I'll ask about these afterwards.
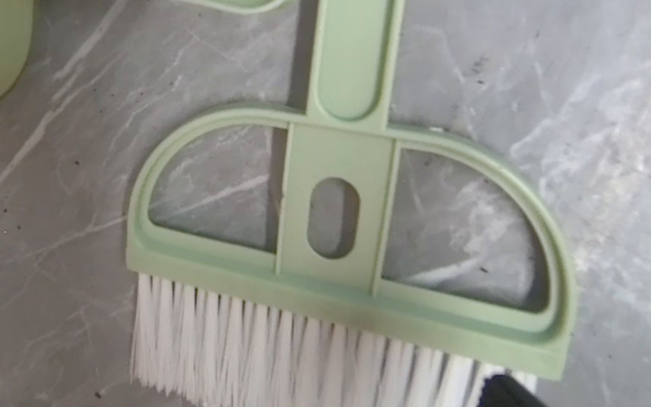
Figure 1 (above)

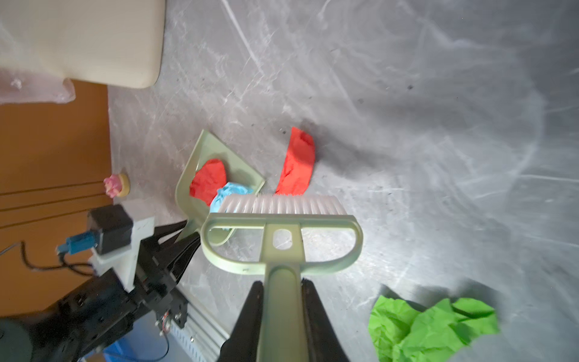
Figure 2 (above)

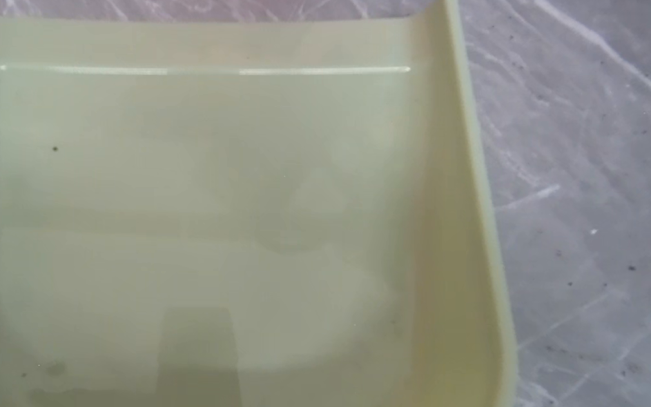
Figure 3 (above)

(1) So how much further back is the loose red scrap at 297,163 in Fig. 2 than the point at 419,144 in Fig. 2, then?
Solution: 0.051 meters
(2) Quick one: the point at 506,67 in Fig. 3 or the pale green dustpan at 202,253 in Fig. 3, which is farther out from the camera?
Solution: the point at 506,67 in Fig. 3
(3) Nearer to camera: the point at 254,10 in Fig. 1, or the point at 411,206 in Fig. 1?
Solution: the point at 254,10 in Fig. 1
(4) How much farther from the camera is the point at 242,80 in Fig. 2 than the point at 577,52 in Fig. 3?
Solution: 0.106 meters
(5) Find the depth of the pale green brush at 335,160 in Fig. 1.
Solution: 0.141 meters
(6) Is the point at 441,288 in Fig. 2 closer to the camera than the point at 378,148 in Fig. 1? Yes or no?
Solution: no
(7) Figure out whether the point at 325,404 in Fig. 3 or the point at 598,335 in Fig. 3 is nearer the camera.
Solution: the point at 325,404 in Fig. 3
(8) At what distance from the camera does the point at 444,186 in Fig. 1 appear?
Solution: 0.141 meters
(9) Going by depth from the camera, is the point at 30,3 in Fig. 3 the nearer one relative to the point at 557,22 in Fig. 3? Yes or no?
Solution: yes
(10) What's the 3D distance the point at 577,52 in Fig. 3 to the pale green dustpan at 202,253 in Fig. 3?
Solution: 0.124 meters
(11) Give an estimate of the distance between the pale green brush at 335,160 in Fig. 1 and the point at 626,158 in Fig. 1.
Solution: 0.062 meters
